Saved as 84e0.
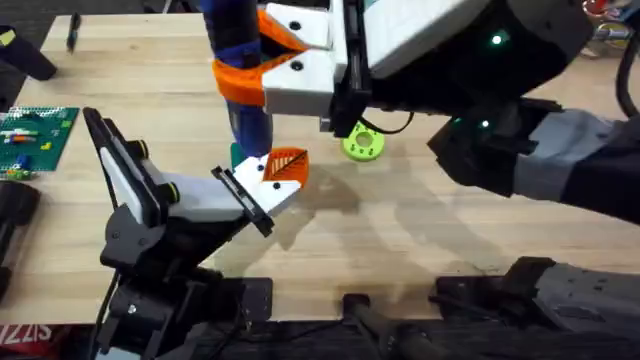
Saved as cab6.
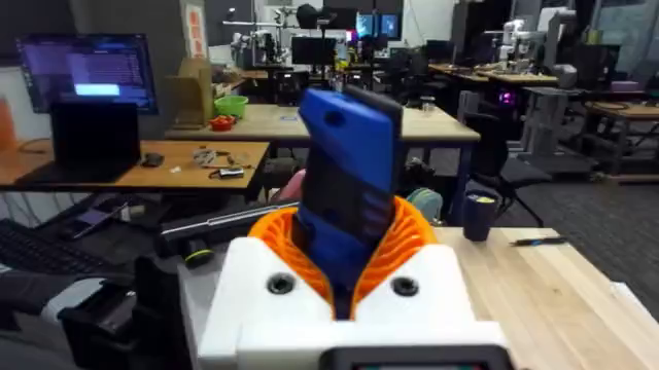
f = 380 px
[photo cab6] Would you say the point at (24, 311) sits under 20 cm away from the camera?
Nope

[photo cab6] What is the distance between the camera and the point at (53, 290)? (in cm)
35.9 cm

